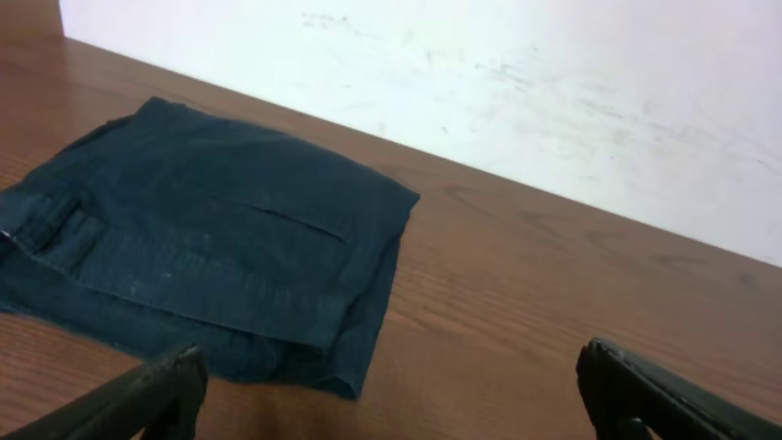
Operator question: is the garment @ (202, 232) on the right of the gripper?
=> nope
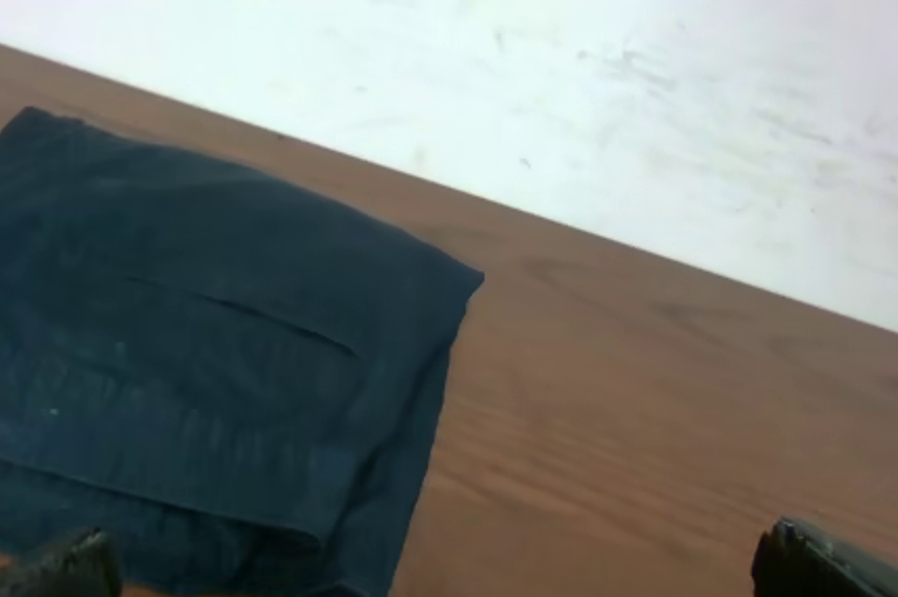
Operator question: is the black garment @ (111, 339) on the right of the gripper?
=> nope
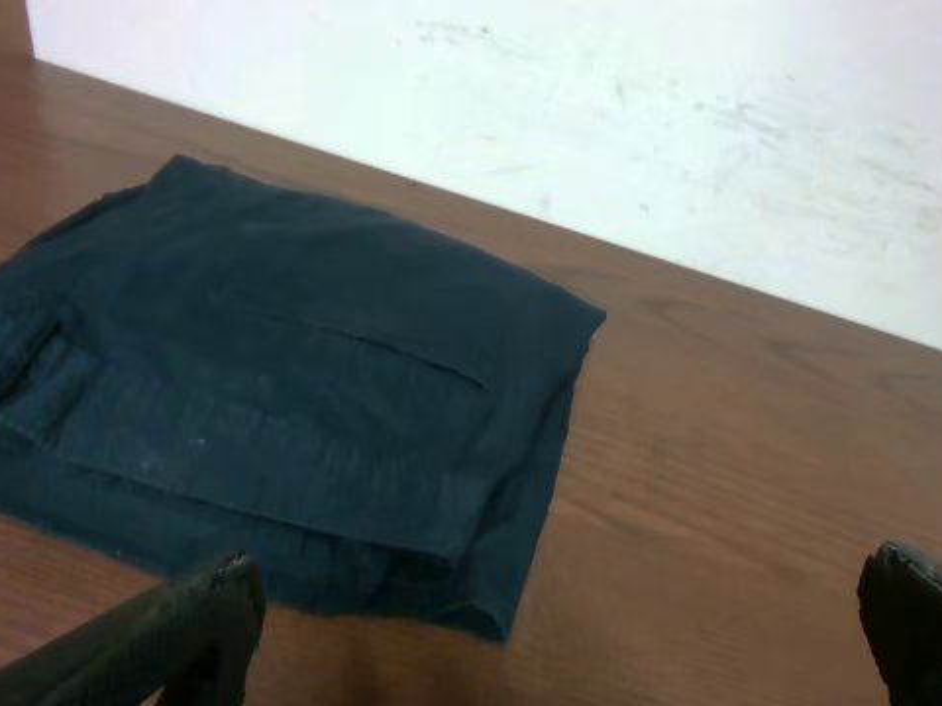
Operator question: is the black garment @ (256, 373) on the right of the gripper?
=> nope
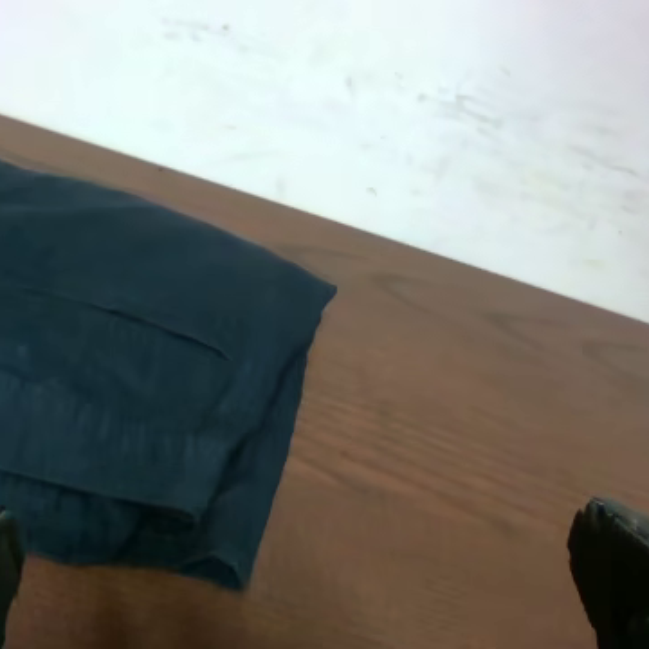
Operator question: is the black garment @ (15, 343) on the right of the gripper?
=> nope
